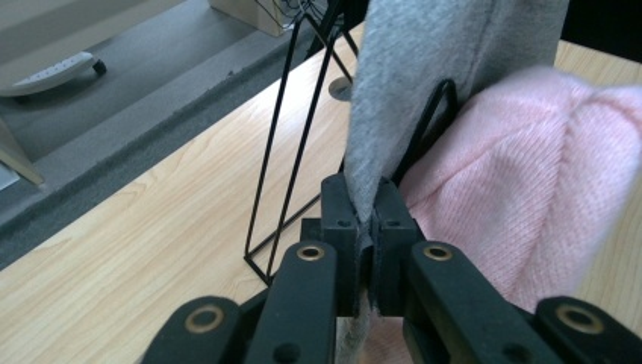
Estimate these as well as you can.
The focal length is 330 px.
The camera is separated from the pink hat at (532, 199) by 3.8 inches.
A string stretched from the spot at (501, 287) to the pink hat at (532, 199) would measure 1.1 inches.
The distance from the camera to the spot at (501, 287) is 3.8 inches.
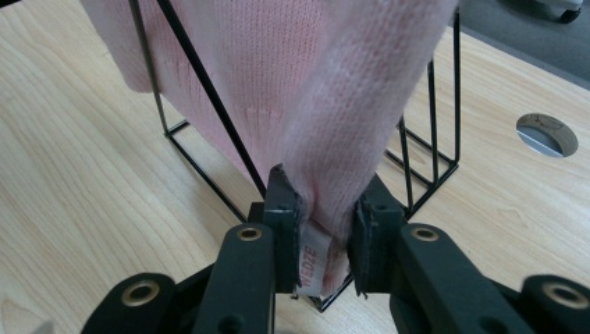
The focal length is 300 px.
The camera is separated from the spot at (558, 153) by 10.1 inches.
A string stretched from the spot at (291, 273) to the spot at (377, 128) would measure 1.7 inches.
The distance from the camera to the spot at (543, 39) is 49.3 inches.
